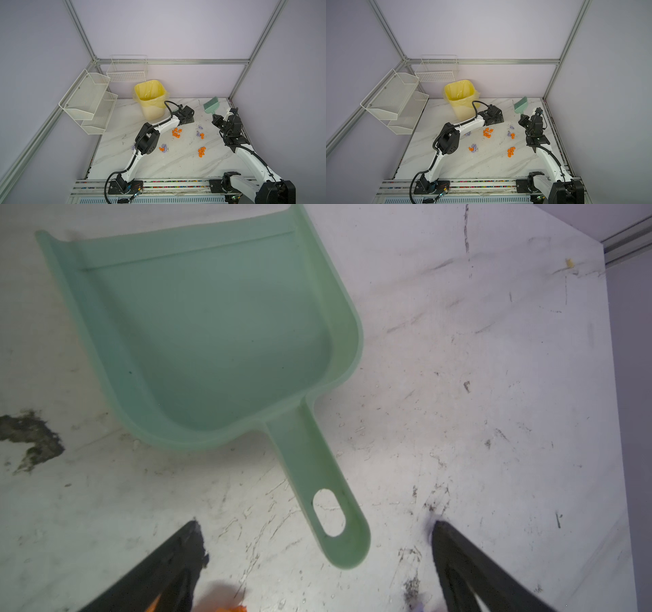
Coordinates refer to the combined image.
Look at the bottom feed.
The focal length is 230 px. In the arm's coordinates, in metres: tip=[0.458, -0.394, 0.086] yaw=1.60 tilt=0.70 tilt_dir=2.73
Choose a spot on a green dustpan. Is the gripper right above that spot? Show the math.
Green dustpan: at (218, 338)
Spot straight below the gripper: (285, 502)
Offset right in the image ≈ -0.046 m
Offset up in the image ≈ 0.097 m
Image right, in the arm's axes = (cos(yaw), sin(yaw)) = (cos(1.60), sin(1.60)) = (-0.029, 1.000)
Image up, in the arm's axes = (-sin(yaw), cos(yaw)) = (-1.000, -0.029)
Move = offset right · image right + offset up · image up = -0.046 · (-0.029, 1.000) + 0.097 · (-1.000, -0.029) = (-0.096, -0.049) m
New position = tip + move = (0.458, -0.394) + (-0.096, -0.049) = (0.362, -0.443) m
Distance to move = √((-0.096)² + (-0.049)²) = 0.108 m
Lined up (within 0.02 m)? 0.108 ≥ 0.02, so no
